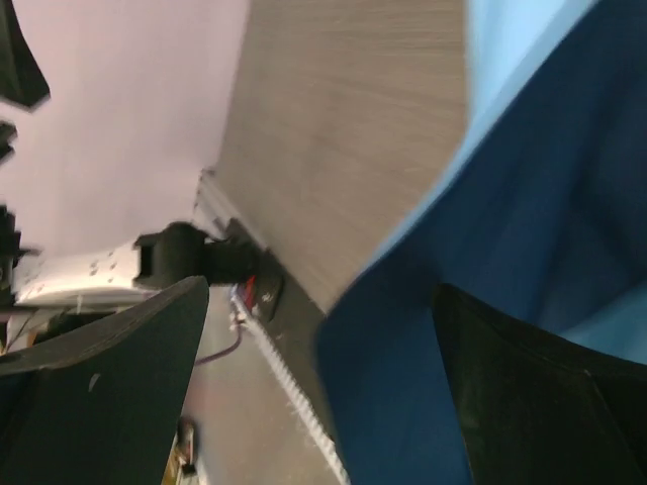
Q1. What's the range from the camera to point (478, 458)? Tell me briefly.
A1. The distance from the camera to point (478, 458) is 10.4 centimetres.

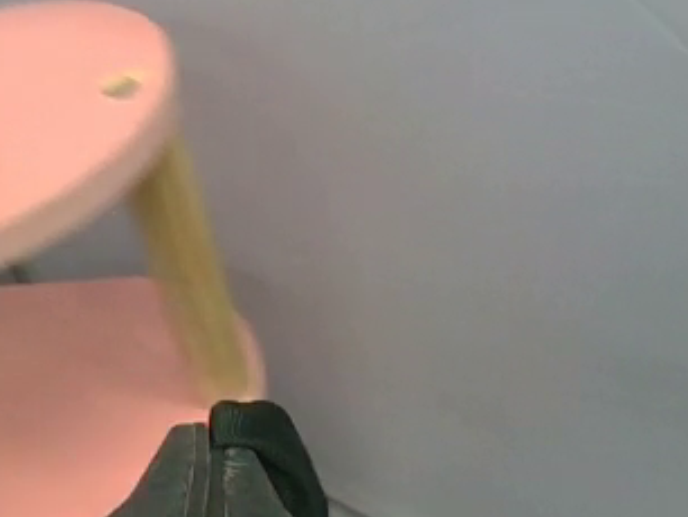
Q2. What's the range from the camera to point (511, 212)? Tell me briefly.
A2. The distance from the camera to point (511, 212) is 39.5 centimetres.

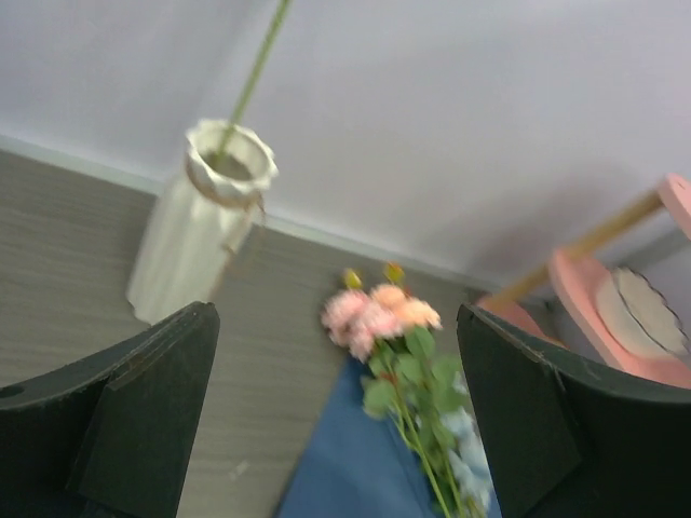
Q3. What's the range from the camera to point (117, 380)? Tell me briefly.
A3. The distance from the camera to point (117, 380) is 8.3 centimetres.

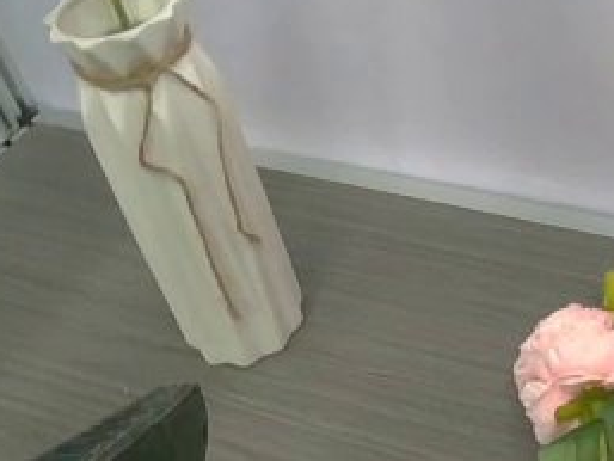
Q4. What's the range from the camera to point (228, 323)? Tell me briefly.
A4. The distance from the camera to point (228, 323) is 58.8 centimetres.

